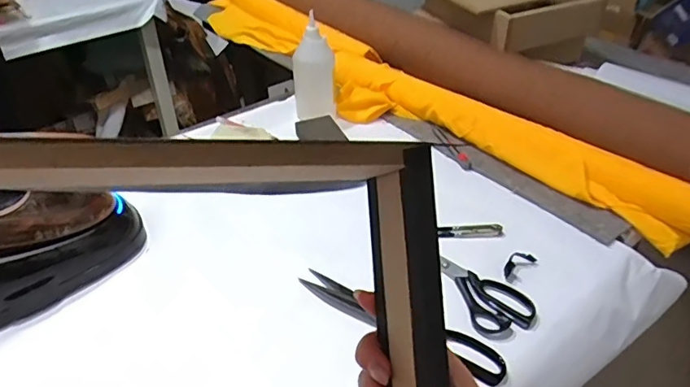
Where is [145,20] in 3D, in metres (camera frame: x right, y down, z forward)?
(-0.651, -0.564, 1.648)

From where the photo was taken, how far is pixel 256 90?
5.129 feet

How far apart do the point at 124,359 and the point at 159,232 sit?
0.195 meters

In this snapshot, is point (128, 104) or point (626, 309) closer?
point (626, 309)

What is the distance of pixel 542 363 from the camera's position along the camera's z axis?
56.1 centimetres

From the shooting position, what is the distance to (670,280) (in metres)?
0.689

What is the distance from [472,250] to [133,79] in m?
1.768

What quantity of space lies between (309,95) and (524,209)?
17.30 inches

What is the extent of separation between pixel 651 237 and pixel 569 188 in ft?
0.414

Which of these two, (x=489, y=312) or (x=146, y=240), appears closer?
(x=489, y=312)

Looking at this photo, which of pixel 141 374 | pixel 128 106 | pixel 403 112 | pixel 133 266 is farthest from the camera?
pixel 128 106

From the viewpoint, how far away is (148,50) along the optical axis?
174.8 cm

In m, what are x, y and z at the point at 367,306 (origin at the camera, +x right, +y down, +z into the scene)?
(0.016, 0.082, 0.367)

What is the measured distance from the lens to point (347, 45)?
1107 mm

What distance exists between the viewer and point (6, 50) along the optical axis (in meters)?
1.461

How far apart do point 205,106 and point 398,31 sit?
1264mm

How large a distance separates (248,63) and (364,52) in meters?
0.526

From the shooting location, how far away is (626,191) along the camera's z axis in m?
0.818

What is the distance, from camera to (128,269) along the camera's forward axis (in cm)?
65.4

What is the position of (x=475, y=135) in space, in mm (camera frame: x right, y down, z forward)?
(221, -98, 855)

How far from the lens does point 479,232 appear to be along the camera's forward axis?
70.3 centimetres

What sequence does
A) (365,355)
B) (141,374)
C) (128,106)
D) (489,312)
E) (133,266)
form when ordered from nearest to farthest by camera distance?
(365,355), (141,374), (489,312), (133,266), (128,106)

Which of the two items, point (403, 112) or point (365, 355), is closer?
point (365, 355)
